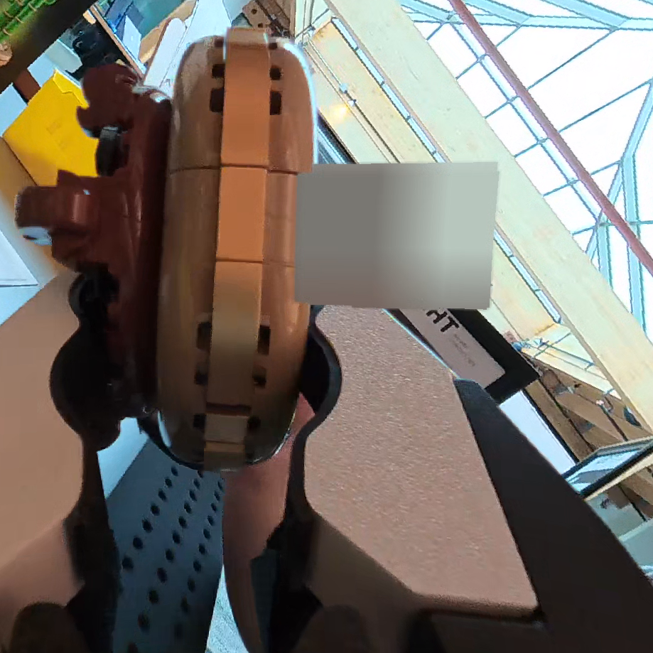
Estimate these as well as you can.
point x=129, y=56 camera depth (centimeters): 404.2
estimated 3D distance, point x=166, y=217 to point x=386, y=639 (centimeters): 7.4
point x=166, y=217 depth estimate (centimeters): 10.1
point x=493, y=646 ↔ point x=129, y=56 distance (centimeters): 475.5
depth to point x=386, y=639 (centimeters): 7.0
